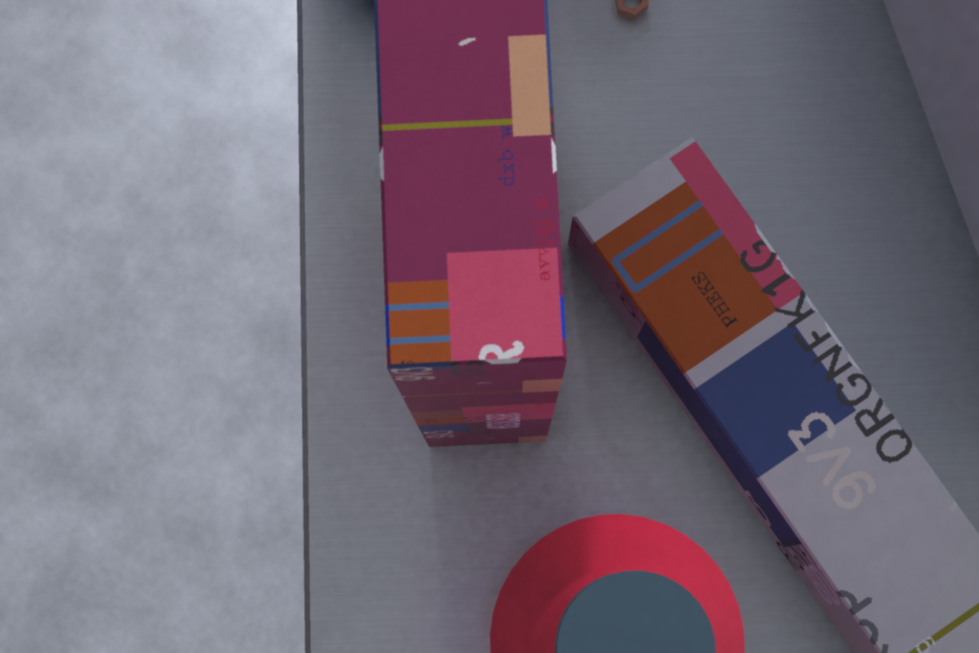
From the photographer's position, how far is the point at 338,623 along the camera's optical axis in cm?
48.2

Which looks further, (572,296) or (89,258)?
(89,258)

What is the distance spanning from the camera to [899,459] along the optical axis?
44.9cm

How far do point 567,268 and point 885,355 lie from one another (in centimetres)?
10.1

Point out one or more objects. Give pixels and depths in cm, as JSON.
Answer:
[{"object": "box", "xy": [470, 217], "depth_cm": 32.2}]

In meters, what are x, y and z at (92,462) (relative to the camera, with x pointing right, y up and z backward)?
(-0.305, -0.104, -1.241)

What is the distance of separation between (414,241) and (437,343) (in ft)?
0.07

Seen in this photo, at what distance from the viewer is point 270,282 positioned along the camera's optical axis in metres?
1.26

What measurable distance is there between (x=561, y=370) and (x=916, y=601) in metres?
0.16

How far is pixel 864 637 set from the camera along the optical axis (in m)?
0.45

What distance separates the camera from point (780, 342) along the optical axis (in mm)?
455

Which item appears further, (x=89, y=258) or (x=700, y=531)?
(x=89, y=258)

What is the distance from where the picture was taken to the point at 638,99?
0.51 meters

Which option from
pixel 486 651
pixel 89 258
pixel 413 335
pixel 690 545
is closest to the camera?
pixel 413 335

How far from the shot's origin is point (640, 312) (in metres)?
0.46

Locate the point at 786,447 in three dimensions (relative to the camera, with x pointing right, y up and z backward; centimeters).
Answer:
(8.3, -3.4, -45.0)

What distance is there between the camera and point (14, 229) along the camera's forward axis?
127.2 cm

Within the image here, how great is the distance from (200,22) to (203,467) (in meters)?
0.36
